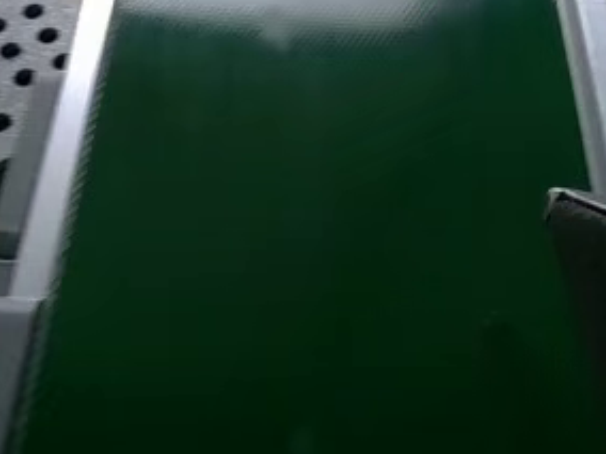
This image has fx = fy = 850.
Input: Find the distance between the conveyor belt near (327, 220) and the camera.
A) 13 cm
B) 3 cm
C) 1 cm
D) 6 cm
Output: A
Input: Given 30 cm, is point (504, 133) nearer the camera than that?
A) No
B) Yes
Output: B
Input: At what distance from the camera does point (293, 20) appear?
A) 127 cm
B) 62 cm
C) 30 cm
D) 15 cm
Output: D
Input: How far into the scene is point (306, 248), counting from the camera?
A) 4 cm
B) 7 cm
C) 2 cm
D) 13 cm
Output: D
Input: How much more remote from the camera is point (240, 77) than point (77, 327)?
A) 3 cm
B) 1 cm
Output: A
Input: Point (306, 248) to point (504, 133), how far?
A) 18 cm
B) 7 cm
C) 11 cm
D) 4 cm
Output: D
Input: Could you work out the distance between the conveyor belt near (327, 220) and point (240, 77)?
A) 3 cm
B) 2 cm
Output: A
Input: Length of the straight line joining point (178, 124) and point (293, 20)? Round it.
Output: 3 cm
